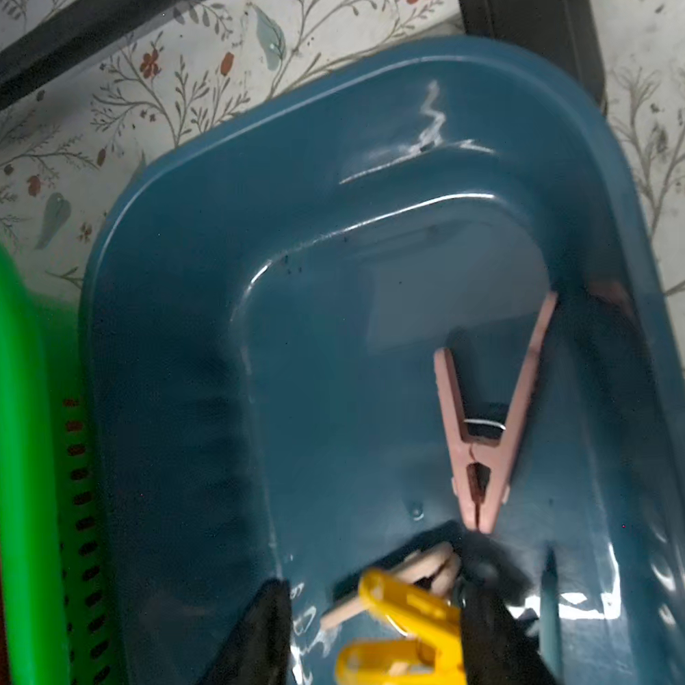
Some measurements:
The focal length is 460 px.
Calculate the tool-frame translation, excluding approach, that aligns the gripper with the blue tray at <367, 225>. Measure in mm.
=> left 7 mm, up 47 mm
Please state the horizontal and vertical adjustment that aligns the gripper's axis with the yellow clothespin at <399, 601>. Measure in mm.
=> right 4 mm, down 39 mm
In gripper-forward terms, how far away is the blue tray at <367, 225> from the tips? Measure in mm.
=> 115 mm
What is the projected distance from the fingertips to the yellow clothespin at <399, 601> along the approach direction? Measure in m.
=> 0.030 m
